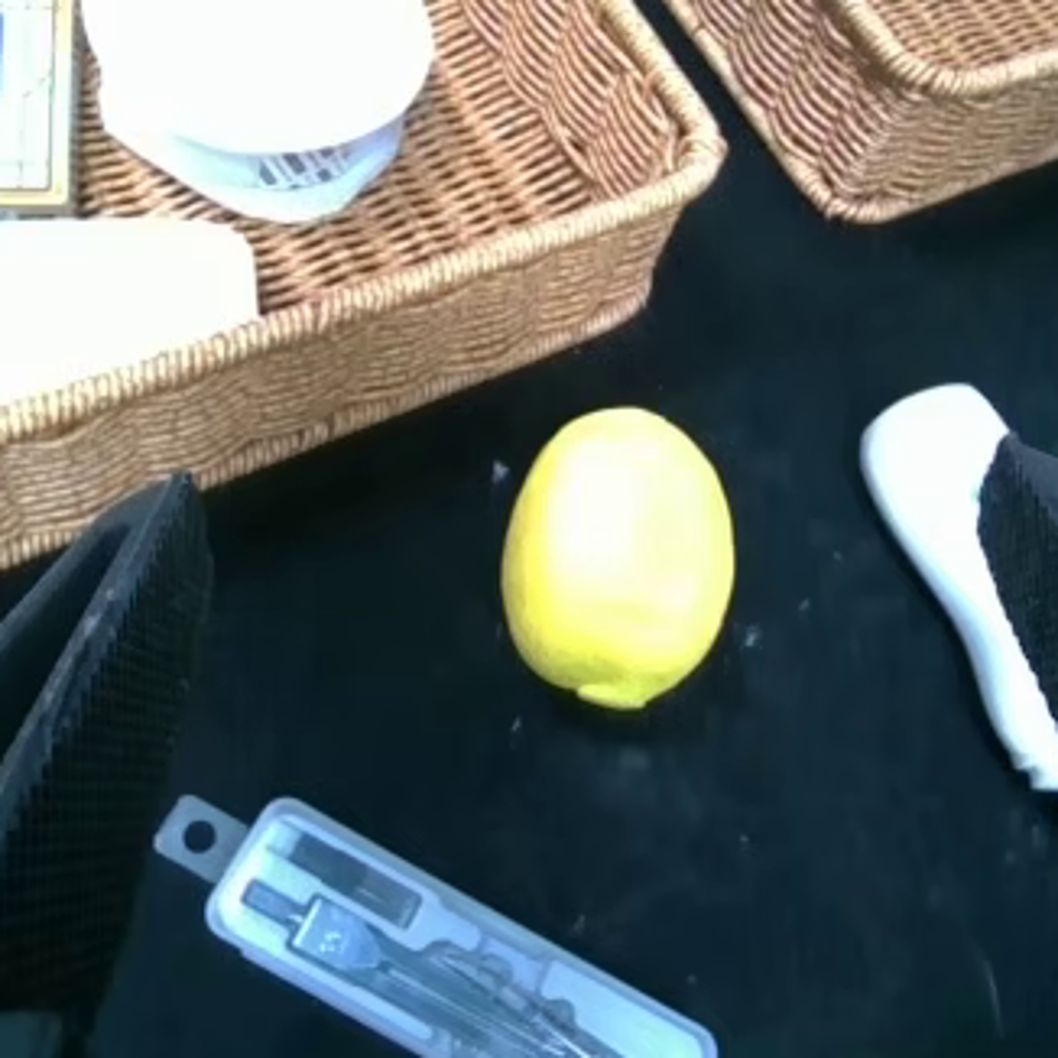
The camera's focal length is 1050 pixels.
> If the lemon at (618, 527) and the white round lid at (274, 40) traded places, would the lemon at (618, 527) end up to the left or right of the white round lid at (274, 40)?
left
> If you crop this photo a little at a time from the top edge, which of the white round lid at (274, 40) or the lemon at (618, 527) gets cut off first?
the white round lid
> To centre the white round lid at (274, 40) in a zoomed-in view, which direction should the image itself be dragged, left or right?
right
